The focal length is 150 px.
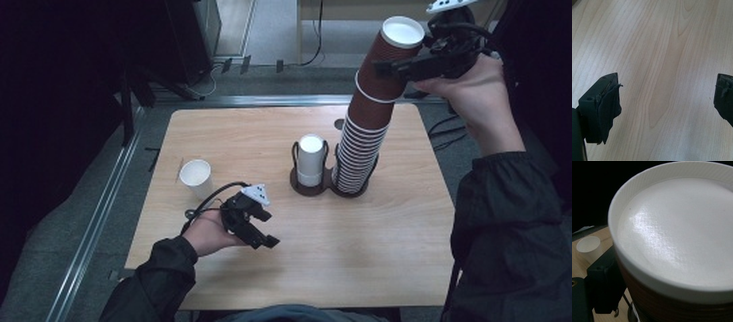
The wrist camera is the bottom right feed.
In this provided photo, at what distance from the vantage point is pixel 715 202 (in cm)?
8.0

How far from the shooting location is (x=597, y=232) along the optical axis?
2.316ft

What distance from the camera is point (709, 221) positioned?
0.074 meters

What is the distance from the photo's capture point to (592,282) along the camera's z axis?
72 mm

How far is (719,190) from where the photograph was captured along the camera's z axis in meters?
0.084

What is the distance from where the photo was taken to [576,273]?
1.824 ft

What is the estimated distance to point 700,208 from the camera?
7.9 cm

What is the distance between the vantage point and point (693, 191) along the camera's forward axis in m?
0.086

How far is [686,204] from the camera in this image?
0.265 ft
